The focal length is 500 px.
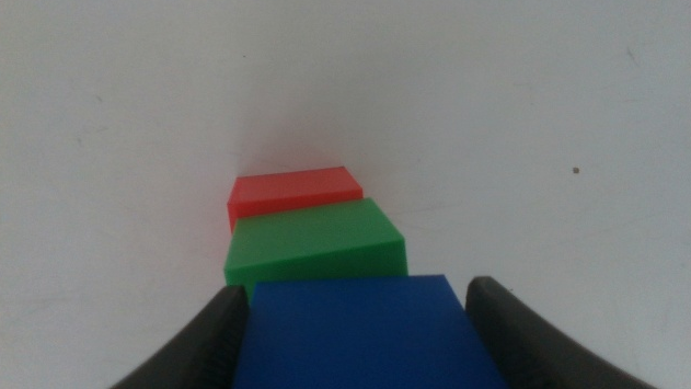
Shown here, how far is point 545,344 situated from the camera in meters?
0.086

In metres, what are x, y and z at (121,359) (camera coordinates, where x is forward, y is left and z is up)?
(0.234, 0.105, -0.077)

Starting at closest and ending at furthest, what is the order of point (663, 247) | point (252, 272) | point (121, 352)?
point (252, 272), point (121, 352), point (663, 247)

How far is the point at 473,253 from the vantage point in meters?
0.250

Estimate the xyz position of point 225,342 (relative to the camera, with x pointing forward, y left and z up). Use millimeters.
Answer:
(97, 23, -29)

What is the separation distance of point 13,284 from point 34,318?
0.018m

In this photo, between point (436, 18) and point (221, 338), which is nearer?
point (221, 338)

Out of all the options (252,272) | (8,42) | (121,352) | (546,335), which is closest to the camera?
(546,335)

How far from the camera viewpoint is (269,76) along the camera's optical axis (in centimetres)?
21.9

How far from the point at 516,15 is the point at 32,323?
10.28 inches

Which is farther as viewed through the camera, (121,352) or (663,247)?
(663,247)

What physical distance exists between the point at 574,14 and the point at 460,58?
59 mm

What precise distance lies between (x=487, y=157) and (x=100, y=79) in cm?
17.7

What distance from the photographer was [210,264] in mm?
231

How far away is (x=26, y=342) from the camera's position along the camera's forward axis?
0.739ft

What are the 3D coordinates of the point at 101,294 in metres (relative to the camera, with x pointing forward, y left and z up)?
(0.226, 0.110, -0.045)

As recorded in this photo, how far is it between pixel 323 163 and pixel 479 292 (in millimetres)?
132

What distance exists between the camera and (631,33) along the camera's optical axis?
0.241 metres

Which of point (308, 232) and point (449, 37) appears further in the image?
point (449, 37)

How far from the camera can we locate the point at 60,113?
0.209 metres

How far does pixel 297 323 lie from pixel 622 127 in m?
0.214

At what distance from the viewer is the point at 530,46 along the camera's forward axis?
235 mm

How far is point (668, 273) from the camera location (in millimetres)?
267
